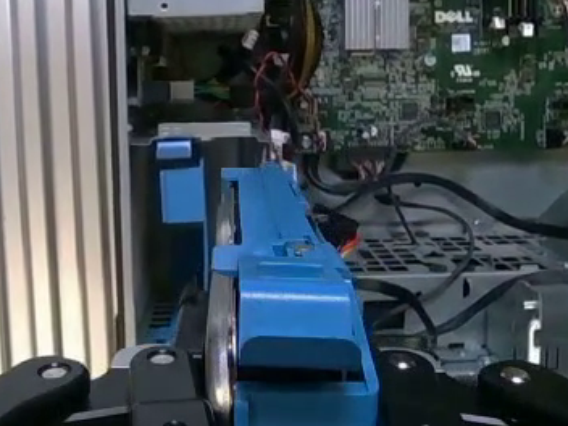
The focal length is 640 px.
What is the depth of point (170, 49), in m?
0.37
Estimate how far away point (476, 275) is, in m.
0.38
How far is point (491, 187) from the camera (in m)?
0.46
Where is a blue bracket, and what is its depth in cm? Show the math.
Position in the image: (305, 405)
Endpoints: (238, 331), (362, 318)
Apparent span = sqrt((362 - 238)**2 + (331 - 318)**2) = 125 px
Physical span ~ 2.0 cm
Depth = focal length * physical span / apparent span = 640 * 2.0 / 125 = 10.2 cm
